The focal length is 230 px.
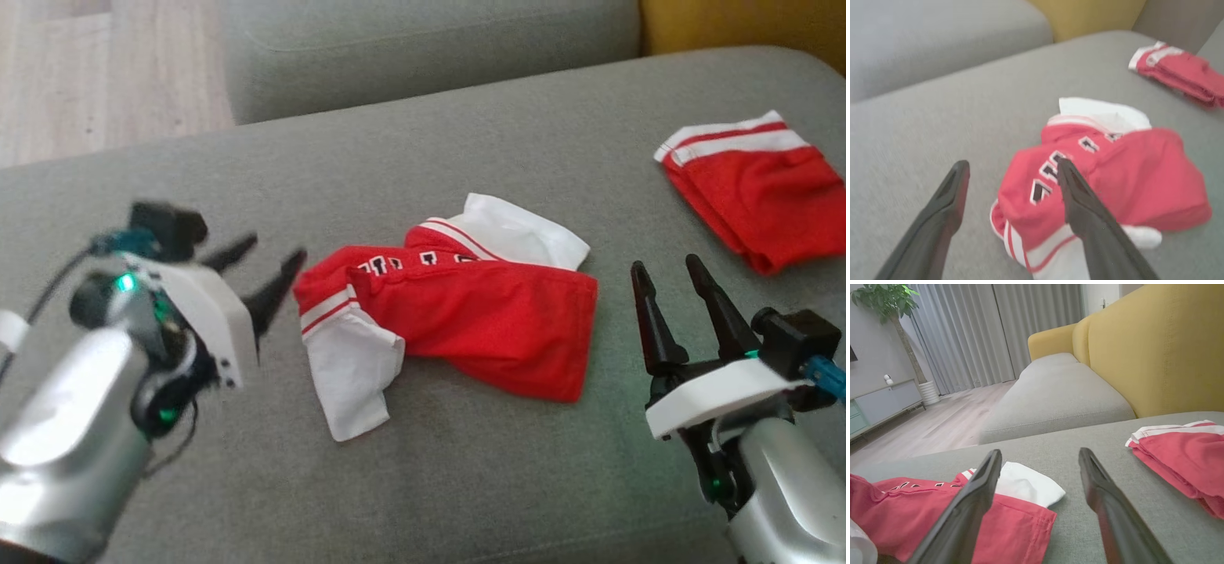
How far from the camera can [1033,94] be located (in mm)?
352

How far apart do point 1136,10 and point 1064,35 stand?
269 millimetres

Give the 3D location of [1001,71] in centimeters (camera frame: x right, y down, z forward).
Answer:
(-6.2, -11.8, 39.1)

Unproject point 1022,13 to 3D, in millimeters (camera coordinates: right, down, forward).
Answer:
(-41, -360, 649)

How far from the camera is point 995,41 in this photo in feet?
1.877

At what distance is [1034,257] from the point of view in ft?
0.443

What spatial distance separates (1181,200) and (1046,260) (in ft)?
0.495

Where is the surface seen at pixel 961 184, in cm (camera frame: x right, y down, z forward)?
(-3.0, 1.8, 8.8)

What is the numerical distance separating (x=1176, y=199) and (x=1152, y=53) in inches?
13.16

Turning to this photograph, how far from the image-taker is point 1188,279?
0.747 feet

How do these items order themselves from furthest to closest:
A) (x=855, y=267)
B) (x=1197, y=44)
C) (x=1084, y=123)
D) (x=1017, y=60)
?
(x=1197, y=44) > (x=1017, y=60) > (x=1084, y=123) > (x=855, y=267)

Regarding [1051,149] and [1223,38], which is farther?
[1223,38]

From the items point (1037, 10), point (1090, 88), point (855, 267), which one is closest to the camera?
point (855, 267)

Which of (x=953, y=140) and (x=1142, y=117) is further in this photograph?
(x=1142, y=117)

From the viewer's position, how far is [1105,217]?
74 millimetres

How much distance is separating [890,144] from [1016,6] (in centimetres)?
59.1

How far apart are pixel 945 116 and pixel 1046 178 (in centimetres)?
18.2

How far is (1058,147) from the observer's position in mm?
211

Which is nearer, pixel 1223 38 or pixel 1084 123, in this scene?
pixel 1084 123

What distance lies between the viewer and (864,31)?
1.477 ft

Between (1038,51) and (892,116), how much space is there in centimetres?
31.8

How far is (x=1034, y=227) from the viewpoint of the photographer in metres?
0.128

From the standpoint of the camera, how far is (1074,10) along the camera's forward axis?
0.675 m
